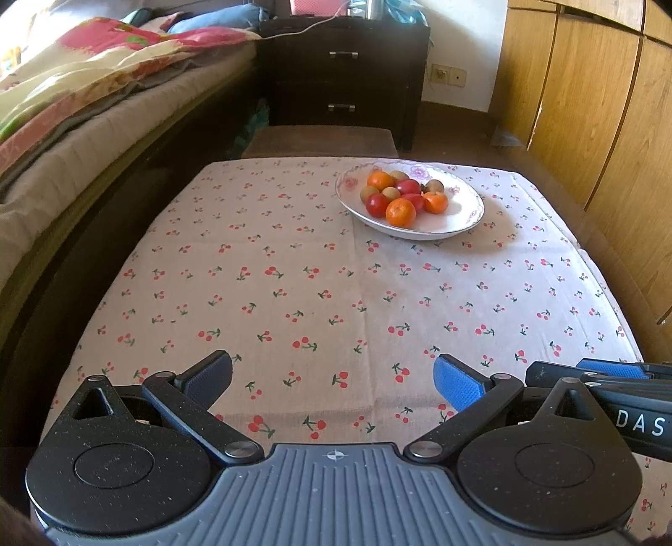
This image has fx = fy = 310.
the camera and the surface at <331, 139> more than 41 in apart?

No.

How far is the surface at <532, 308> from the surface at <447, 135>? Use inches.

About 49.2 in.

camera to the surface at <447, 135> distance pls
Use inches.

About 49.5 in.

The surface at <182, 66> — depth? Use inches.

About 17.4 in.

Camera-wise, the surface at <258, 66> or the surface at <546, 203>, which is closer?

The surface at <546, 203>.

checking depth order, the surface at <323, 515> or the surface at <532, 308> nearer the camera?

The surface at <323, 515>.

